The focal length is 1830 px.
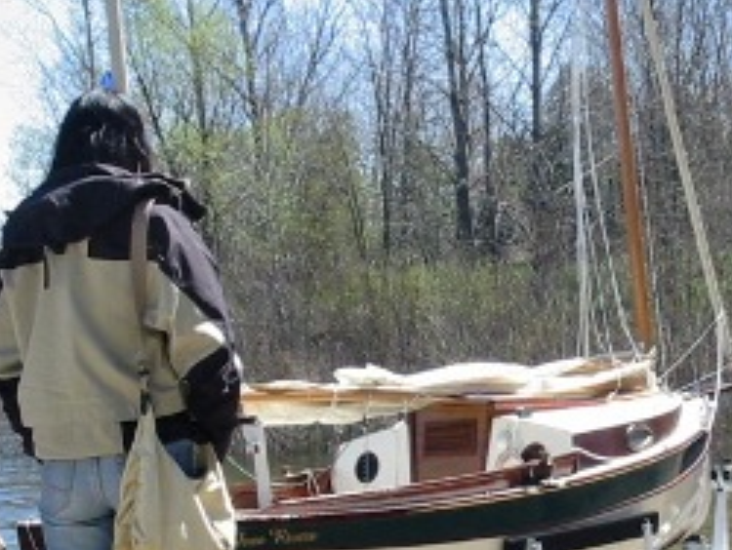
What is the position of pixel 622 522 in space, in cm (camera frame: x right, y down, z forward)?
(208, 201, 1472)

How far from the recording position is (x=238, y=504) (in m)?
13.4

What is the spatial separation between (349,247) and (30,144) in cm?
1155

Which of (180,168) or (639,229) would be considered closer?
(639,229)

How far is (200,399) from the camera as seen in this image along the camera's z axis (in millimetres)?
5214

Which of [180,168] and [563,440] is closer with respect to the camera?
[563,440]

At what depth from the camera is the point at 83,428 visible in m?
5.30

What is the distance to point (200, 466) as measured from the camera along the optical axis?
5262 mm

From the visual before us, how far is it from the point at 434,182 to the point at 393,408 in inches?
1636

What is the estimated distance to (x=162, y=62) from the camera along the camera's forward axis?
52211 mm

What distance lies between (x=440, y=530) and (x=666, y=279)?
95.3ft

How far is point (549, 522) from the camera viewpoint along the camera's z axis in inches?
546

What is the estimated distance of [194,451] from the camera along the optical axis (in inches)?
208

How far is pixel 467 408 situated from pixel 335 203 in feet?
122

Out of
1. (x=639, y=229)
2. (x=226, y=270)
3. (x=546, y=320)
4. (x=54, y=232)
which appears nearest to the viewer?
(x=54, y=232)

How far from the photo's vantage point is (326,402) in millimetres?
14701

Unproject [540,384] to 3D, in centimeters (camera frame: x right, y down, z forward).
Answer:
(158, 100, 1657)

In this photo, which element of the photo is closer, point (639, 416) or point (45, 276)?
point (45, 276)

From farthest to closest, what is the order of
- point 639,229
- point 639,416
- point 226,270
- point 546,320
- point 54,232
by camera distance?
point 226,270 > point 546,320 > point 639,229 > point 639,416 > point 54,232

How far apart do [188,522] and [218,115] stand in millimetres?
48212

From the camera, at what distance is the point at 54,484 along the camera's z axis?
537 cm

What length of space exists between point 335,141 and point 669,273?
15.0m

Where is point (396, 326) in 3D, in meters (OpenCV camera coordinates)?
(0.75, 1.25, 44.84)
